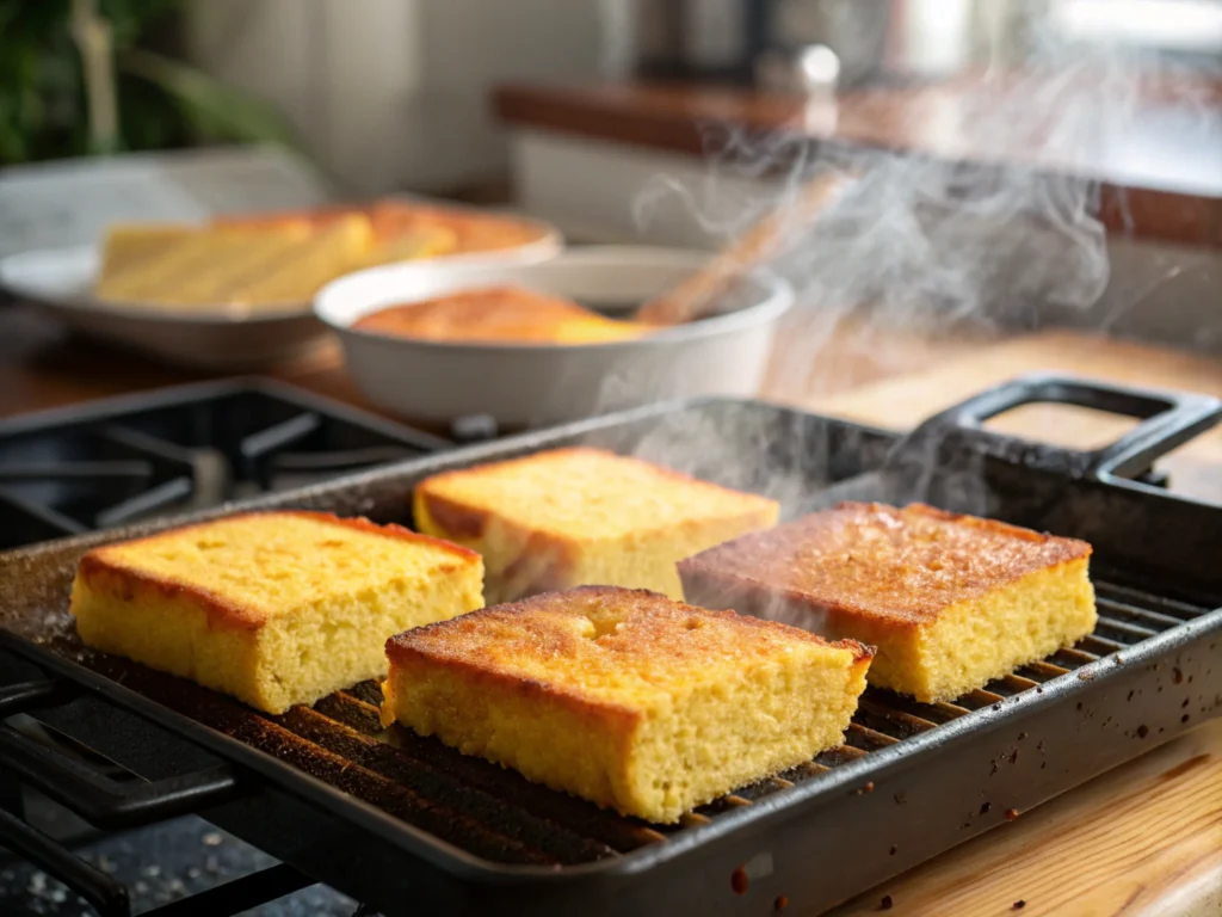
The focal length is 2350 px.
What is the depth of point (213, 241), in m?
1.07
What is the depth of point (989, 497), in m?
0.68
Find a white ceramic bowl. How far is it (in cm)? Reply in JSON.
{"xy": [553, 364], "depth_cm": 81.9}
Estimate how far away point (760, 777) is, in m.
0.51
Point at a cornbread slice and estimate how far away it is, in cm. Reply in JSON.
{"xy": [624, 694], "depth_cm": 49.6}
